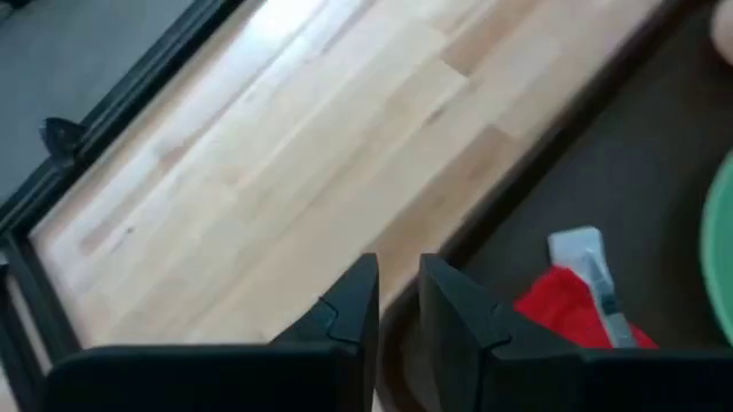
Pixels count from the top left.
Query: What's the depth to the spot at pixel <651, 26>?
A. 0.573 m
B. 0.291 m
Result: B.
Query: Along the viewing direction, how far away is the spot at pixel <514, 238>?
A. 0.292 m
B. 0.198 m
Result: A.
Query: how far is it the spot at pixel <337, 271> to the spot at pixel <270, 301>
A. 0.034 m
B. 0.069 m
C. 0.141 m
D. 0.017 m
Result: B.
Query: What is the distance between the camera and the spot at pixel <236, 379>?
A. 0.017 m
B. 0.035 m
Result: B.
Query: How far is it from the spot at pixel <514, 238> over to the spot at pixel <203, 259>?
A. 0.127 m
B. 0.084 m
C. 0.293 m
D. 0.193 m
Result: C.
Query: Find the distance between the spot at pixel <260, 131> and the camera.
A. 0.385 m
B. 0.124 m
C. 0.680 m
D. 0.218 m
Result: A.
